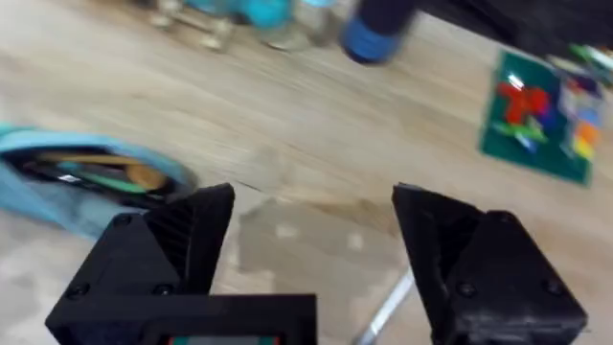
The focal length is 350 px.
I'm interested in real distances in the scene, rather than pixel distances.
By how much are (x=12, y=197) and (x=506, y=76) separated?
60.4cm

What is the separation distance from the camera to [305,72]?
0.46 metres

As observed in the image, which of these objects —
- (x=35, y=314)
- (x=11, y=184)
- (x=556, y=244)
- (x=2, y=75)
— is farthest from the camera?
(x=556, y=244)

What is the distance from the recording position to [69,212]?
319 mm

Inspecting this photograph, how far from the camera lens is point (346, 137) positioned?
0.45 metres

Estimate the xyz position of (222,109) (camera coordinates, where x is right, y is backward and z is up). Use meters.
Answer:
(-0.109, -0.434, 0.071)

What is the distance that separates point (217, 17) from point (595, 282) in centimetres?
58.9

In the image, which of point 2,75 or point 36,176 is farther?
point 2,75

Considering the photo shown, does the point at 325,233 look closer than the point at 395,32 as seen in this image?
No

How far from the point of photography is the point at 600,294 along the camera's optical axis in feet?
1.48

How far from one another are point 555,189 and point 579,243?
76mm

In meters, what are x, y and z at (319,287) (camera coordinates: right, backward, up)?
(0.010, -0.411, -0.140)

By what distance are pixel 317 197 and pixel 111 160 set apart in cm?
23.0

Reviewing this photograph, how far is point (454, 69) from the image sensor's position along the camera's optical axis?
0.48 m

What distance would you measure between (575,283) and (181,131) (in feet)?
1.75

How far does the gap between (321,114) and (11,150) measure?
1.033ft

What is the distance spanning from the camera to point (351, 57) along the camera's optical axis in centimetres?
46.3

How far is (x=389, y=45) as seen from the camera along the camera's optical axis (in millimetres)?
419

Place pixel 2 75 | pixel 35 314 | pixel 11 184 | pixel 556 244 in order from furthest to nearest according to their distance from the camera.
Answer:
pixel 556 244 > pixel 2 75 > pixel 35 314 > pixel 11 184

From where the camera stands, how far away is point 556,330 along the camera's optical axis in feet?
0.31

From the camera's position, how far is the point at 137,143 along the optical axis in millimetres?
415

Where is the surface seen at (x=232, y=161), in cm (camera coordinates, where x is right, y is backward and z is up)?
(-9.5, -42.5, 0.7)

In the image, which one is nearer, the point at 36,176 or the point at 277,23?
the point at 36,176
